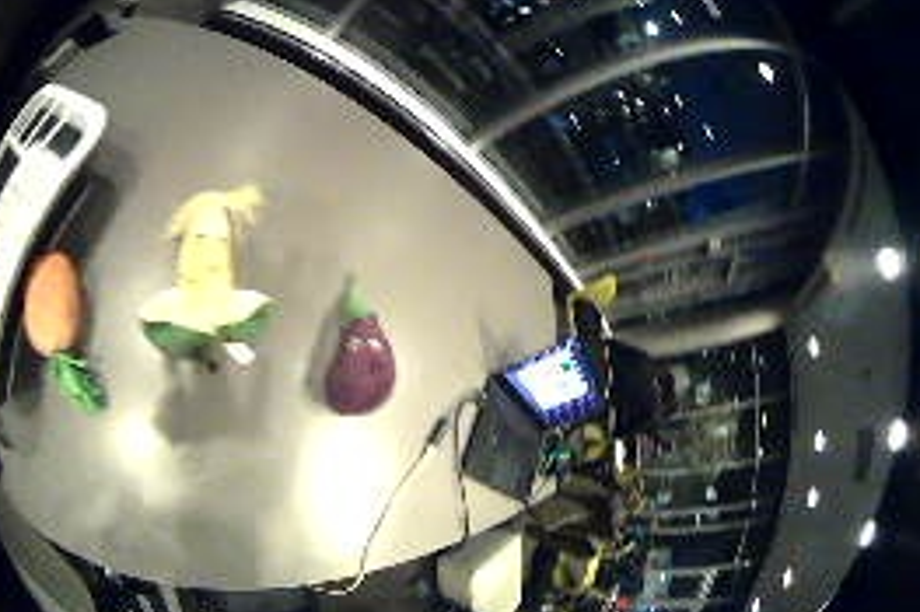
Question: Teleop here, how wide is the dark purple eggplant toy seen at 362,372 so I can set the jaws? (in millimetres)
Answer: From the image, the width of the dark purple eggplant toy seen at 362,372 is estimated at 71 millimetres.

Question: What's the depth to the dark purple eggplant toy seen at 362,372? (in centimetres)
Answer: From the lens, the dark purple eggplant toy seen at 362,372 is about 32.6 centimetres away.

